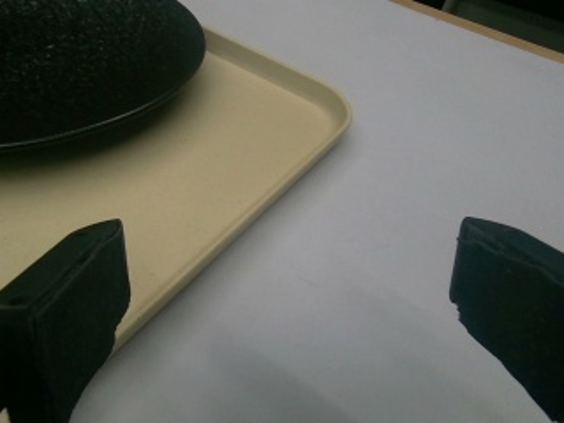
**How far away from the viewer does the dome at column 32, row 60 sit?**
The dome at column 32, row 60 sits about 212 mm away.

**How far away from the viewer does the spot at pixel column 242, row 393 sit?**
The spot at pixel column 242, row 393 sits about 126 mm away.

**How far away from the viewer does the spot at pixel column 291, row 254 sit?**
The spot at pixel column 291, row 254 sits about 168 mm away.

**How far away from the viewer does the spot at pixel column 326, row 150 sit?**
The spot at pixel column 326, row 150 sits about 207 mm away.

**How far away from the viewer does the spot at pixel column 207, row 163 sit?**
The spot at pixel column 207, row 163 sits about 194 mm away.

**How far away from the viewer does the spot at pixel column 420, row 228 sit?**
The spot at pixel column 420, row 228 sits about 195 mm away.

